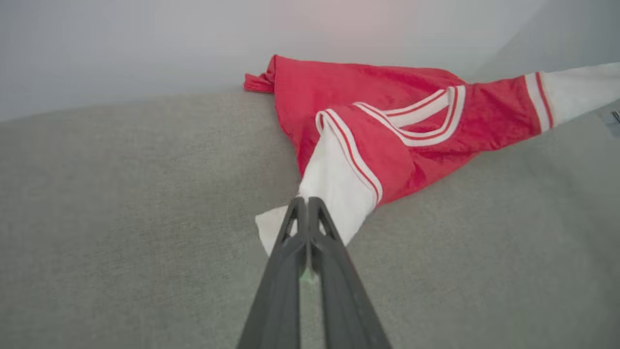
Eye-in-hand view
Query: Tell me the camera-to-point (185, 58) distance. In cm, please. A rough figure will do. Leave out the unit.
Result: 35
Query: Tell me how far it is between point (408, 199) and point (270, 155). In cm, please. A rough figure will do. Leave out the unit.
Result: 16
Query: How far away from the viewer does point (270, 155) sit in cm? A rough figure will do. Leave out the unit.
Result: 26
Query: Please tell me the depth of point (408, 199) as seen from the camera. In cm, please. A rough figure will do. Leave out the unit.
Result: 27
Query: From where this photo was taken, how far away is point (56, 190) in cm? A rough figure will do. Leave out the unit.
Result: 21
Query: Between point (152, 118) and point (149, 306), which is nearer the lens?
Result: point (149, 306)
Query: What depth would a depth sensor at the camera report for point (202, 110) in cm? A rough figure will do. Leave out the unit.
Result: 28
